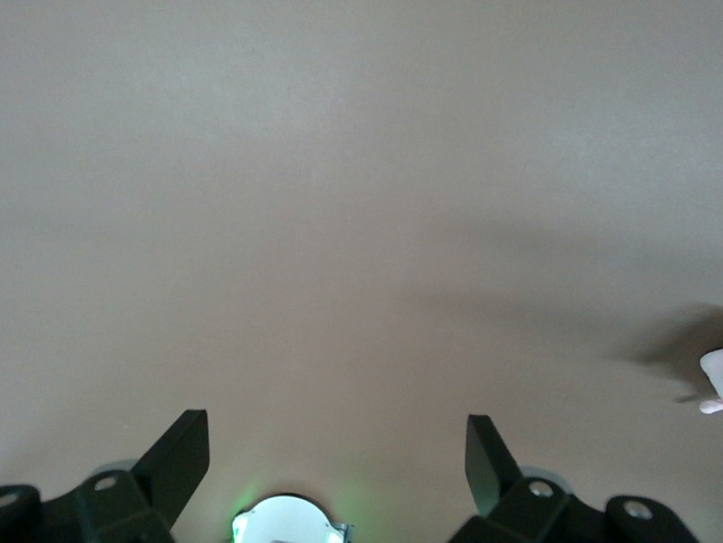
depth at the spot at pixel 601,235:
568 mm
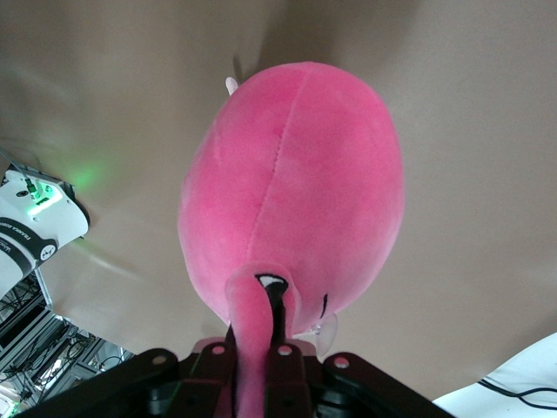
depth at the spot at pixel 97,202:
762 mm
